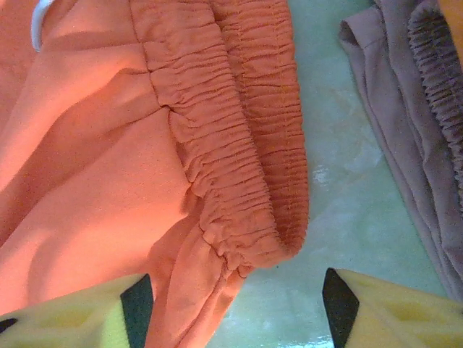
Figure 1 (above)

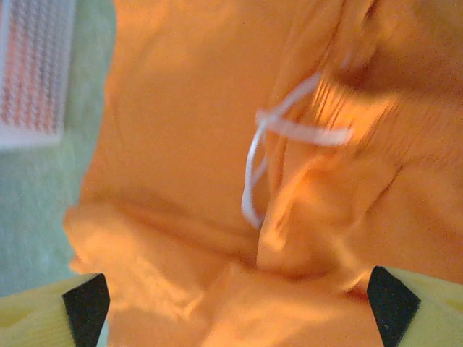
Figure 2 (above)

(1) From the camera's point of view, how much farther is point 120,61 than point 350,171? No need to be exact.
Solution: 192 millimetres
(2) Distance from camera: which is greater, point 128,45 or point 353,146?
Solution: point 128,45
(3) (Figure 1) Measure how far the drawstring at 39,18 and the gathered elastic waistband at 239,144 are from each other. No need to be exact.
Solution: 130 millimetres
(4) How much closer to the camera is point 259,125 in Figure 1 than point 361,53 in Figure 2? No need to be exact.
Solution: 44 millimetres
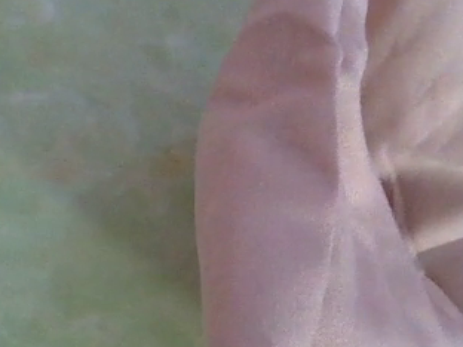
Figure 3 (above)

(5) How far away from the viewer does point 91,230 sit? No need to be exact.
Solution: 209 millimetres
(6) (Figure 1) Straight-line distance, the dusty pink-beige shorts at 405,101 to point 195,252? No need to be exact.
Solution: 129 millimetres
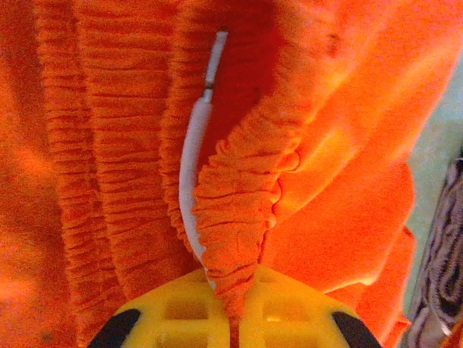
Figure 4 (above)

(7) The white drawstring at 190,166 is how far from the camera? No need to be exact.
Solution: 83 millimetres
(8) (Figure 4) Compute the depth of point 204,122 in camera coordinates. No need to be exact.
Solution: 83 millimetres
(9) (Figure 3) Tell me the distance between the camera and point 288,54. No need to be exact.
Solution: 113 millimetres
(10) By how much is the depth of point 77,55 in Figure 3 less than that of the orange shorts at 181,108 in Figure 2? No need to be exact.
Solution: 81 millimetres
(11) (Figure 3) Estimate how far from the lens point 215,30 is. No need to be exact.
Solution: 276 millimetres
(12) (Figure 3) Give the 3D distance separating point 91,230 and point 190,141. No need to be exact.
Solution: 60 millimetres
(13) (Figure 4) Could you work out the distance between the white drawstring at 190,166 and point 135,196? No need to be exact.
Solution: 28 millimetres
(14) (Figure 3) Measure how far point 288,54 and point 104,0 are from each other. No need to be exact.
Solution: 163 millimetres
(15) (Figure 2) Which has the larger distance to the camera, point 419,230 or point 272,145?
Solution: point 272,145
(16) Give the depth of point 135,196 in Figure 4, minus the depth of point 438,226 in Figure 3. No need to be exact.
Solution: -120 millimetres
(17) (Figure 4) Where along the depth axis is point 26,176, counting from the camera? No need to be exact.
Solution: 95 millimetres
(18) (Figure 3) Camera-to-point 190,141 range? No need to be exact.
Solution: 245 millimetres
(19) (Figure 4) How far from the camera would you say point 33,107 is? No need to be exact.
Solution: 91 millimetres
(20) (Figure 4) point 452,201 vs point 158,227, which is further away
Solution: point 452,201
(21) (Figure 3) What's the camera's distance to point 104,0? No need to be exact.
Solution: 254 millimetres
